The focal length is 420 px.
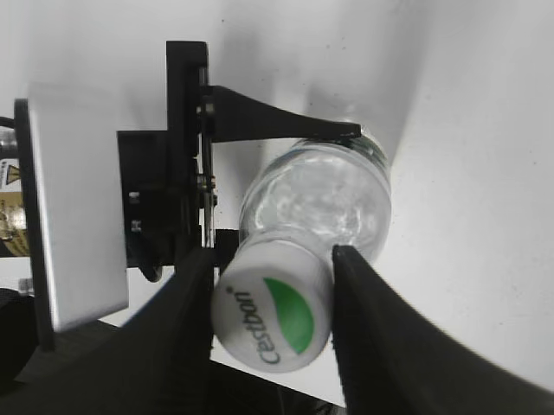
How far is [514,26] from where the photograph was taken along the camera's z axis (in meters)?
0.226

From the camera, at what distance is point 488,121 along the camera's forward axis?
242mm

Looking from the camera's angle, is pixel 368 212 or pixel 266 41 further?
pixel 266 41

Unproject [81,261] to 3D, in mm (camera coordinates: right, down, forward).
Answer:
(-57, 20, 124)

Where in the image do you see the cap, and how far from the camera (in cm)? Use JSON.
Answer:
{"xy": [273, 316], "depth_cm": 10.3}

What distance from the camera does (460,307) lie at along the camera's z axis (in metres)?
0.276

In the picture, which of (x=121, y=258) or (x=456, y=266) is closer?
(x=121, y=258)

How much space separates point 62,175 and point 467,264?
0.237 m

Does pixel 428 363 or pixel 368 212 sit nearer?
pixel 428 363

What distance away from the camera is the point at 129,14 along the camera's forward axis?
0.278 meters

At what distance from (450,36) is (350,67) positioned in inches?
2.21

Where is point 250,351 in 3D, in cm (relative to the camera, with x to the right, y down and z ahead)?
(-0.7, 4.0, 10.6)

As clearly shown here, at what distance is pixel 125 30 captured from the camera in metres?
0.282

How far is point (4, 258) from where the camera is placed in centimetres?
35.6

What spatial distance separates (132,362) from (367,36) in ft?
0.738

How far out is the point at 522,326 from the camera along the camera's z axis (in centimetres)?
26.9

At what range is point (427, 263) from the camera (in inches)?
10.75

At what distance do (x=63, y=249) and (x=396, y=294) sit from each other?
92mm
